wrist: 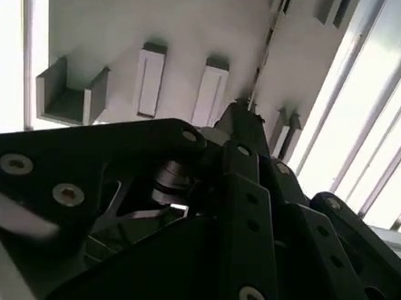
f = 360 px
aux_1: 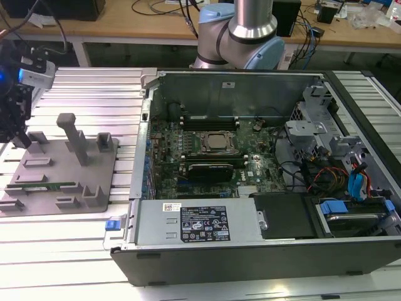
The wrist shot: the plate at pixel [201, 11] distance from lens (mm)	248
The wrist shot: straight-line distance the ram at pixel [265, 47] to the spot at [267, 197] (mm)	182
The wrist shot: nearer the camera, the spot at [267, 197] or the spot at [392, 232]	spot at [267, 197]
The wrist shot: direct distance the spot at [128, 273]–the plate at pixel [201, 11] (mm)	216
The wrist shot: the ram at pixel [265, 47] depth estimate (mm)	257
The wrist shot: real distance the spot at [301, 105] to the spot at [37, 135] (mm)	229
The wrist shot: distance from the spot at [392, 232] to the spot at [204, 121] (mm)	226
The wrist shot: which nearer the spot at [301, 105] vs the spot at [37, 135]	spot at [37, 135]
